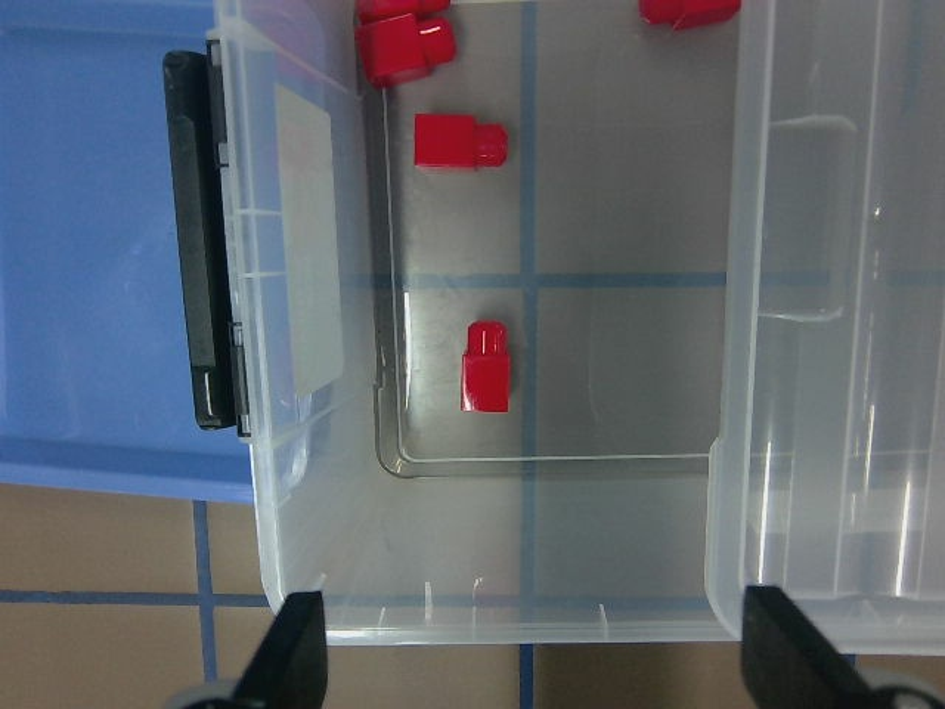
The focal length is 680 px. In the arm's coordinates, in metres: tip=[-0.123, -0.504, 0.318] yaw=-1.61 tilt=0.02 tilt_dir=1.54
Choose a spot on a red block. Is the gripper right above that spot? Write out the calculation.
Red block: at (488, 365)
Where the gripper would land: (508, 396)
Error right in the image ≈ -0.013 m
Error up in the image ≈ 0.021 m
Image right, in the arm's axes = (cos(yaw), sin(yaw)) = (cos(-1.61), sin(-1.61)) = (-0.039, -0.999)
Image up, in the arm's axes = (-sin(yaw), cos(yaw)) = (0.999, -0.039)
Move = error right · image right + error up · image up = -0.013 · (-0.039, -0.999) + 0.021 · (0.999, -0.039) = (0.021, 0.012) m
Goal = tip + move = (-0.123, -0.504) + (0.021, 0.012) = (-0.102, -0.492) m
Length of the move = √(0.021² + 0.012²) = 0.024 m
Lined up (within 0.02 m)? 0.024 ≥ 0.02, so no
